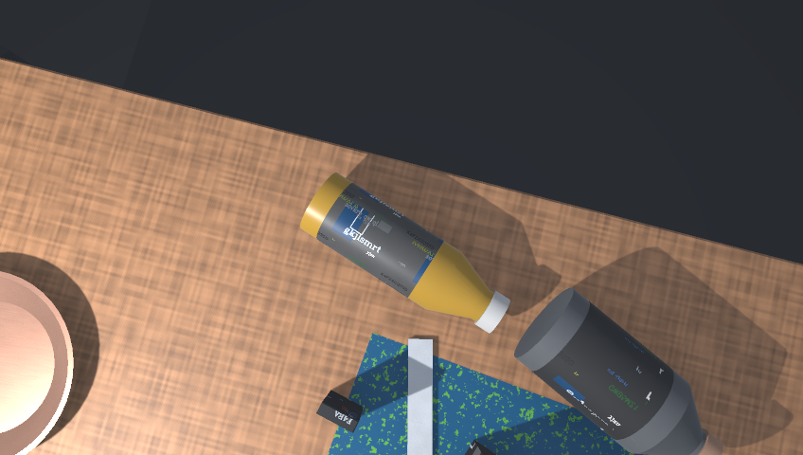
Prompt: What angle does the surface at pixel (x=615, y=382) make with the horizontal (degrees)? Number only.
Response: 8

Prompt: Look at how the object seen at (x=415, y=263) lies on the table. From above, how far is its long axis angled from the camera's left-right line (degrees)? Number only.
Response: 33

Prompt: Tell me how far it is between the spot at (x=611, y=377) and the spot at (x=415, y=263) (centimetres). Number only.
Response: 16

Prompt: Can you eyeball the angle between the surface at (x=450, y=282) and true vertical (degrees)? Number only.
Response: 70

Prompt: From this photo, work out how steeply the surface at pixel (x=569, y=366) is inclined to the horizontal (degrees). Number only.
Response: 29

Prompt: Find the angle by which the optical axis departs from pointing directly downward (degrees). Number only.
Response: 7

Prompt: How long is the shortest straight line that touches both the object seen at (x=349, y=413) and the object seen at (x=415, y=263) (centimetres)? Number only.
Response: 9

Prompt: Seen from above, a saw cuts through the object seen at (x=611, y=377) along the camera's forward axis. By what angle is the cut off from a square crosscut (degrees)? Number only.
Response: 40

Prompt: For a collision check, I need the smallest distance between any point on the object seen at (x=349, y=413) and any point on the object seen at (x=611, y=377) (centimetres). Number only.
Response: 12

